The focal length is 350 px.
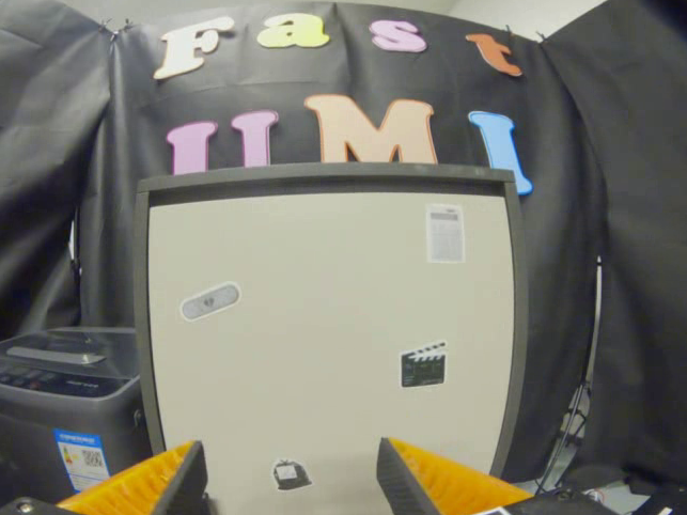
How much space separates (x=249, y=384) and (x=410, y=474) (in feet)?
0.46

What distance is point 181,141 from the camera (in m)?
0.60

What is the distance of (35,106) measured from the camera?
42.7 centimetres

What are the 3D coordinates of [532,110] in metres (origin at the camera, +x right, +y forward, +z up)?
(0.445, 0.653, 0.401)

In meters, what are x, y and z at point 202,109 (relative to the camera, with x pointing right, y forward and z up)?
(-0.265, 0.606, 0.352)

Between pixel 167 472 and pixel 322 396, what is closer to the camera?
pixel 167 472

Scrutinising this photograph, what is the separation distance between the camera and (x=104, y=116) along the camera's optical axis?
0.60m

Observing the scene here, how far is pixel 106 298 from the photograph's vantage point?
0.58m

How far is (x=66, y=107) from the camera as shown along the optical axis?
50.2cm

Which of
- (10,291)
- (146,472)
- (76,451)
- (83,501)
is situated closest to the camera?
(83,501)

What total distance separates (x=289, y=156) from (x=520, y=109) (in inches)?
21.15

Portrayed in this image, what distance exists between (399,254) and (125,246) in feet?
1.93

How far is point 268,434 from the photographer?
20.2 centimetres

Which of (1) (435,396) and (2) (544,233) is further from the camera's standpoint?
(2) (544,233)

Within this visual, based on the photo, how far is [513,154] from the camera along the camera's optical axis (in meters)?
0.64

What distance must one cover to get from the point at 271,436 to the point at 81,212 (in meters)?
0.69

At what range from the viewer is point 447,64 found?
25.33 inches

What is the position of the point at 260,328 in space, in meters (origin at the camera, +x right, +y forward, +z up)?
(-0.052, 0.212, -0.051)

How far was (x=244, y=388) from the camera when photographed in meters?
0.21

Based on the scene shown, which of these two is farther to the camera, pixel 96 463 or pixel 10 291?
pixel 10 291

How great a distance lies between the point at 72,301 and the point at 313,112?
0.66 meters

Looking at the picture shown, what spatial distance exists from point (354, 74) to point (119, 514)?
76.8 cm

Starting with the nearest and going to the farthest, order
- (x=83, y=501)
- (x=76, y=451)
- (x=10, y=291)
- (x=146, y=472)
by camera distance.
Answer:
(x=83, y=501) → (x=146, y=472) → (x=76, y=451) → (x=10, y=291)
